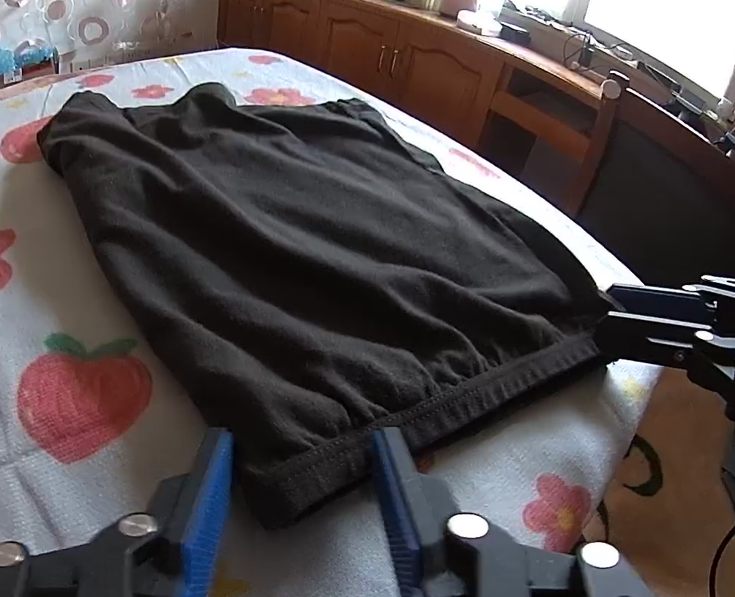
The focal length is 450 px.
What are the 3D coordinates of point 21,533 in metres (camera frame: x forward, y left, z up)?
(0.085, 0.094, -0.065)

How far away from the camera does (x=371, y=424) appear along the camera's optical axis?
0.135 meters

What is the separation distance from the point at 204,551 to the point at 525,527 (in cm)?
10.6

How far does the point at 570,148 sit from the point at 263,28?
130.2 cm

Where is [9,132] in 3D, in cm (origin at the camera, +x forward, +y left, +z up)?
(22.6, 24.1, 12.4)

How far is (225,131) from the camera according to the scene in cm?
24.1

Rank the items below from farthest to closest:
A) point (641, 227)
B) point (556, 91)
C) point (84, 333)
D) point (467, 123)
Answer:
point (467, 123), point (556, 91), point (641, 227), point (84, 333)

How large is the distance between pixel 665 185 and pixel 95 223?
718 mm

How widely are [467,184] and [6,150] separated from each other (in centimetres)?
29.1

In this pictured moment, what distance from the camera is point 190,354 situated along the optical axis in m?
0.138

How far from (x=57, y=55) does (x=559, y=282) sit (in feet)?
6.015

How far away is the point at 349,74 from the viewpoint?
4.754 ft

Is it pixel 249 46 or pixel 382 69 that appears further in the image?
pixel 249 46

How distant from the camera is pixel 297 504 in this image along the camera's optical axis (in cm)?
11.0

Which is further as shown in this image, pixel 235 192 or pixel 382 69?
pixel 382 69

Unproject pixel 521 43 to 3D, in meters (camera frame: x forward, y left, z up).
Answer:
(1.257, -0.530, 0.835)

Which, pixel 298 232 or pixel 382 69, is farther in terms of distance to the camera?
pixel 382 69

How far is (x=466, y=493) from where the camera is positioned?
0.134 metres

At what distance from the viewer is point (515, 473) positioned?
0.471 ft

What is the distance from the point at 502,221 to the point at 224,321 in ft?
0.517

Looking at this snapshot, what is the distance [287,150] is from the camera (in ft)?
0.796

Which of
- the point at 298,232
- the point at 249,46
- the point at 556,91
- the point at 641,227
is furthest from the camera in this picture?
the point at 249,46

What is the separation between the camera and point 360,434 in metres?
0.130
